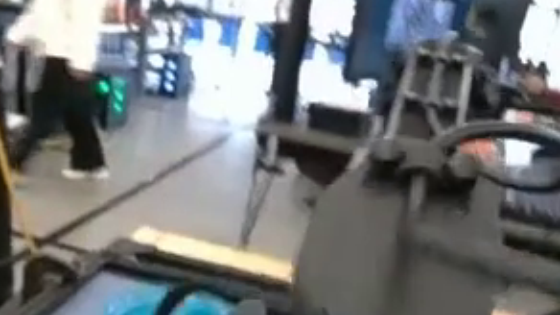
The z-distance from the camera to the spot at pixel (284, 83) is 49.9 in.
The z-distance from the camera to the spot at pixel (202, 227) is 130.0 in.
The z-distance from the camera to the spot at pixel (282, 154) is 50.7 in.
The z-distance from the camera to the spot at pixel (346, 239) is 8.3 in.
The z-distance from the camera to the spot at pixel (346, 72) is 43.8 in.
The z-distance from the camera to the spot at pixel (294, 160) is 50.5 in.
